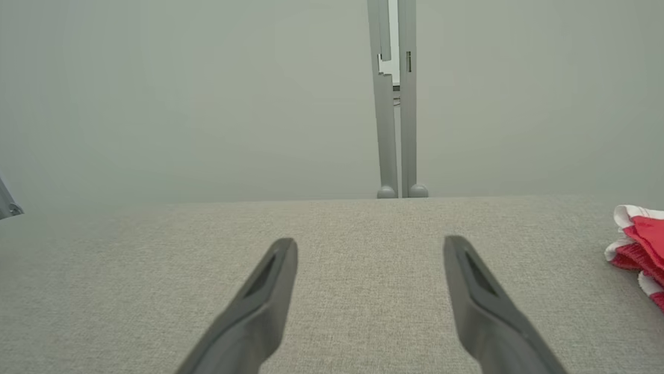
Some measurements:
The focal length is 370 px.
estimated 3D distance, the spot at pixel (361, 94) to the spot at pixel (287, 111): 6.0 in
the spot at pixel (177, 149) distance to camera: 33.5 in
farther from camera (the spot at pixel (287, 111) vs the spot at pixel (373, 292)): the spot at pixel (287, 111)
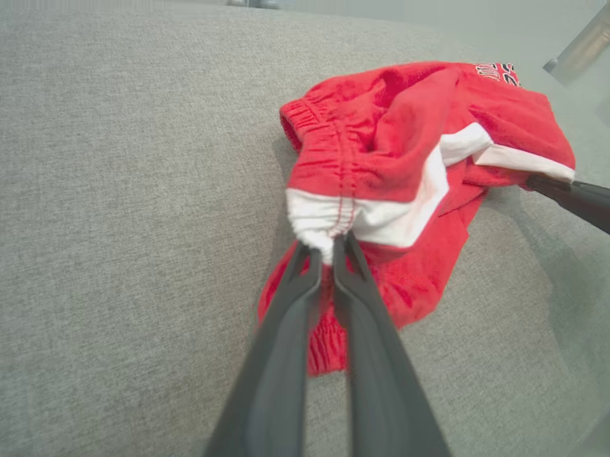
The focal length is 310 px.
estimated 3D distance, the spot at pixel (101, 19) to the spot at pixel (28, 358): 10.3 in
the spot at pixel (516, 288) distance to camera: 8.4 in
farther from camera (the spot at pixel (249, 195) vs the spot at pixel (101, 19)): the spot at pixel (101, 19)
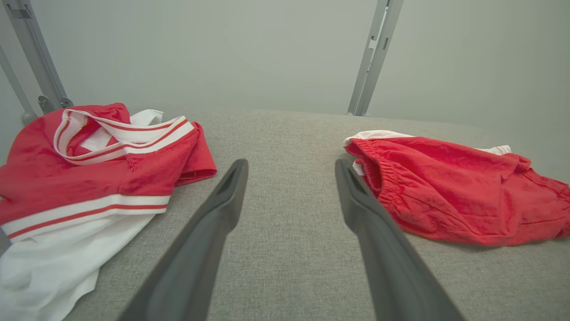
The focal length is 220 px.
estimated 3D distance, the spot at pixel (426, 118) to the spot at pixel (188, 16): 35.9 in
the spot at pixel (197, 199) distance to camera: 9.2 in
farther from camera (the spot at pixel (188, 16) vs the spot at pixel (277, 270)): the spot at pixel (188, 16)
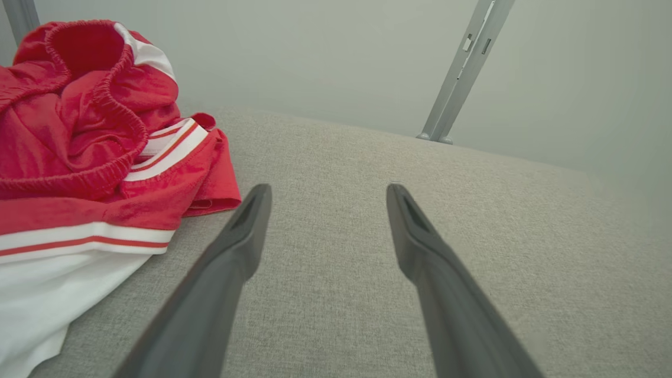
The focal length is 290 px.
estimated 3D distance, the spot at pixel (557, 260) to the spot at pixel (482, 97): 22.8 in
the spot at pixel (486, 162) distance to camera: 17.8 in
farther from camera (the spot at pixel (482, 97) vs the spot at pixel (476, 296)): the spot at pixel (482, 97)
